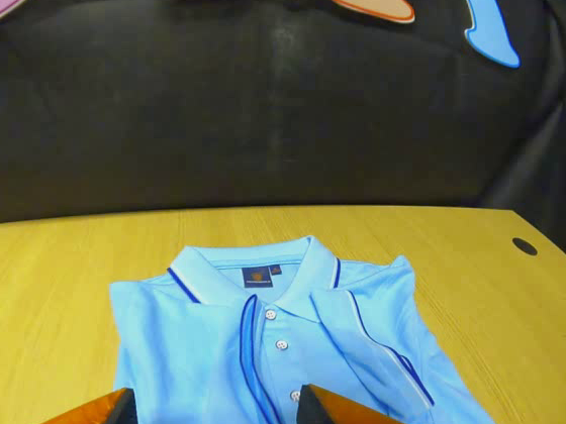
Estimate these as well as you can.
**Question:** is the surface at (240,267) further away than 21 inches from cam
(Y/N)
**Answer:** N

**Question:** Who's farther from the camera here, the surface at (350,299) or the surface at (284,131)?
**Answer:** The surface at (284,131), I'd say.

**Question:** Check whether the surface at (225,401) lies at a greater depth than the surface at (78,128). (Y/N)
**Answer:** N

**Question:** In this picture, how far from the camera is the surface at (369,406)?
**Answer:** Depth: 6.8 inches.

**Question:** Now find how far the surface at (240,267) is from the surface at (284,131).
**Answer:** Just about 7.6 inches.

